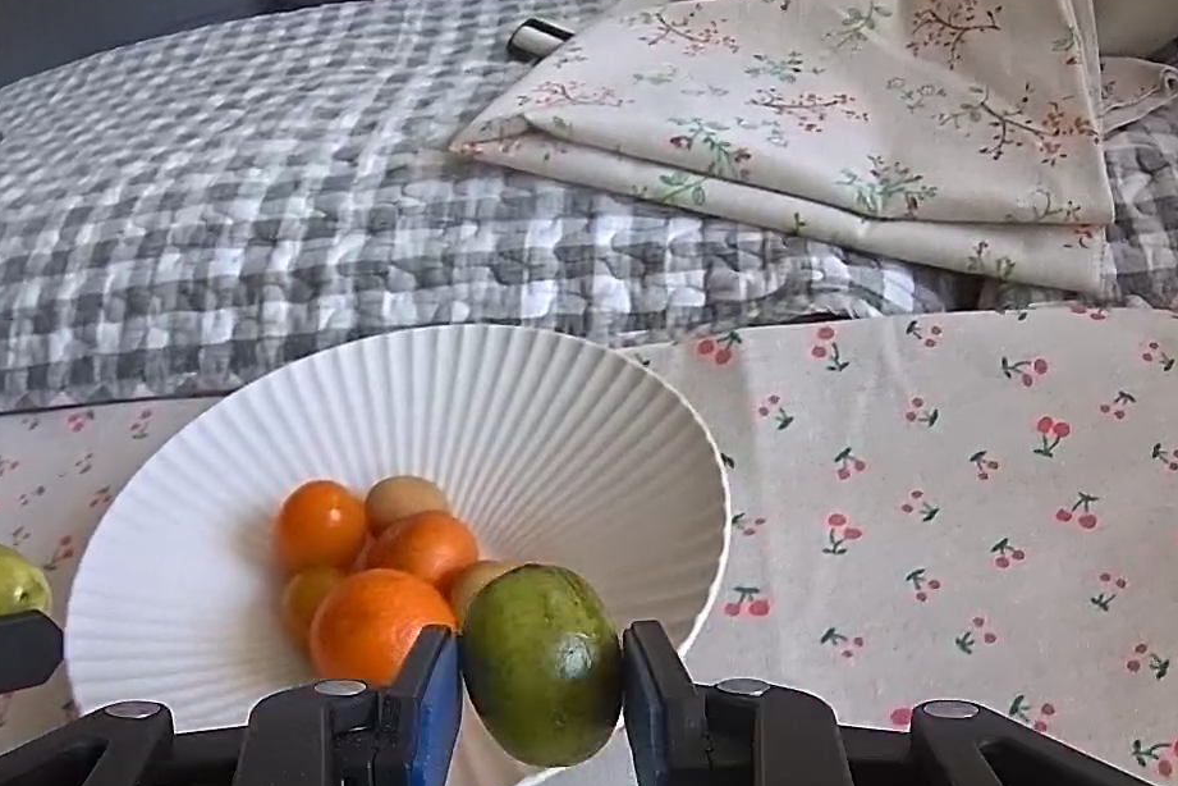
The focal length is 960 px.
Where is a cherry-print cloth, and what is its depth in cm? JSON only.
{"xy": [1073, 522], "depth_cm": 27.8}
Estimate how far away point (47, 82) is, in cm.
81.0
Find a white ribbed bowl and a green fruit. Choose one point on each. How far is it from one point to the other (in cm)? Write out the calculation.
White ribbed bowl: at (569, 458), depth ≈ 32.5 cm
Green fruit: at (541, 654), depth ≈ 13.1 cm
Offset across the image ≈ 2.1 cm
Depth offset = 32.5 - 13.1 = 19.4 cm
Straight-line distance = sqrt(offset across the image^2 + depth offset^2) = sqrt(2.1^2 + 19.4^2) = 19.5 cm
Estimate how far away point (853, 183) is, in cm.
39.1
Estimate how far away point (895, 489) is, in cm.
31.4
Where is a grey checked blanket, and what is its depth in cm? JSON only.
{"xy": [200, 210], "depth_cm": 46.0}
